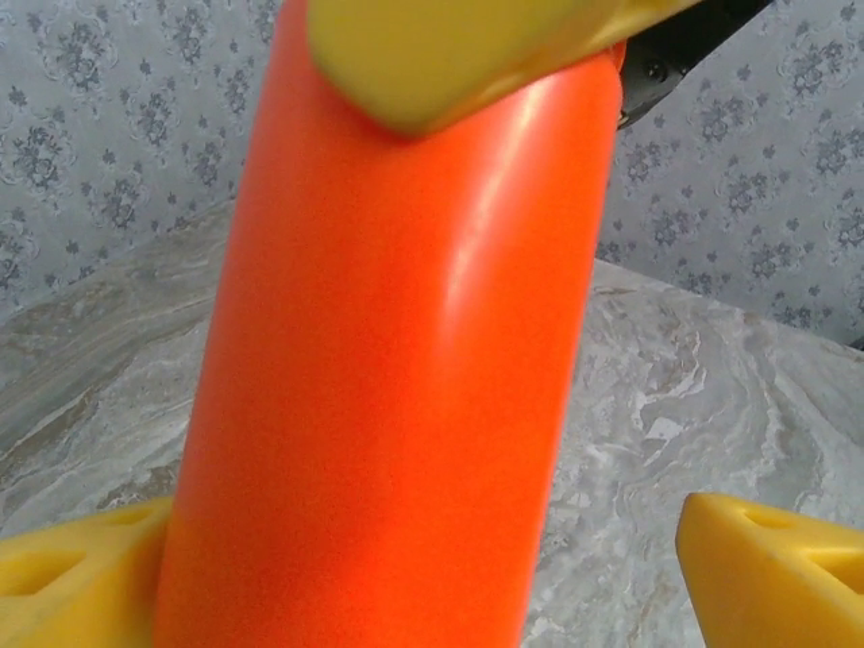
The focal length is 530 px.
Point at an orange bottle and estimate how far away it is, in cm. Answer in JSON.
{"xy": [382, 398], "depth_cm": 5.5}
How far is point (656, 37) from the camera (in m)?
0.116
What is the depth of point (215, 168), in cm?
59.7
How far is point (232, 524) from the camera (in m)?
0.057
